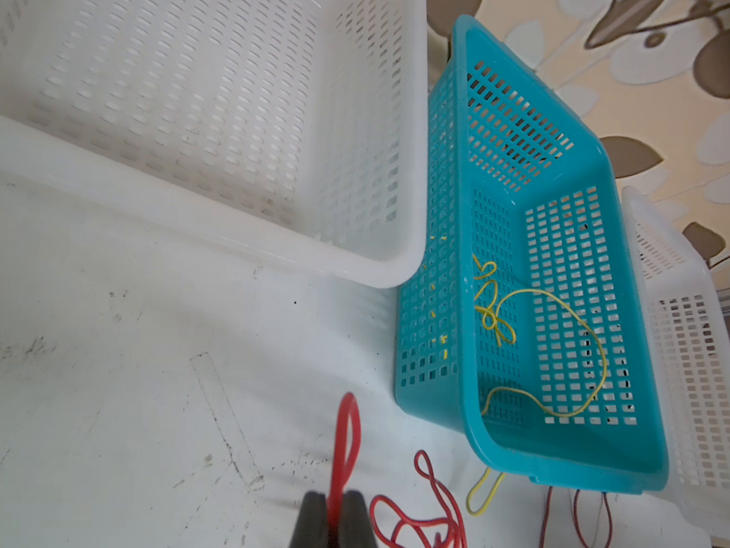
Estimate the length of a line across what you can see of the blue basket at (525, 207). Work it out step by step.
True size: about 34.4 cm
Edges: (464, 16), (541, 482)
Size in the image = sqrt((541 - 464)^2 + (482 - 16)^2) = 472 px
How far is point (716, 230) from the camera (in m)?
0.58
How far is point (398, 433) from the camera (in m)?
0.30
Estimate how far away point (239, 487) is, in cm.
22.8
